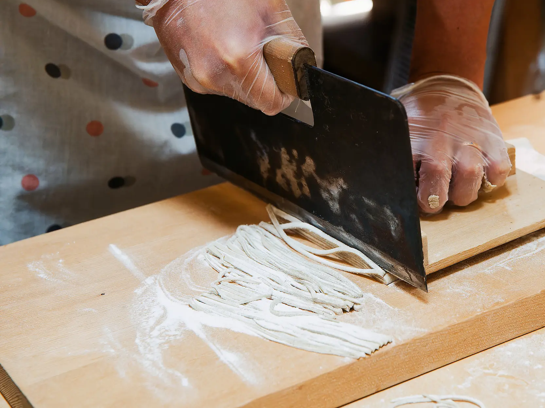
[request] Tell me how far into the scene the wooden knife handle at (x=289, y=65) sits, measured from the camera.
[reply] 86.4 cm
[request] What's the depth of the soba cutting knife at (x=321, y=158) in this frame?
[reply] 89.2 cm
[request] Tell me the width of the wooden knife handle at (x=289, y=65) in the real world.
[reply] 4.2 cm
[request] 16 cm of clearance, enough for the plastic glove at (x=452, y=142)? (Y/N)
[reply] Y
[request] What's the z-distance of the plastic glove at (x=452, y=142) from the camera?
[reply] 97.6 cm
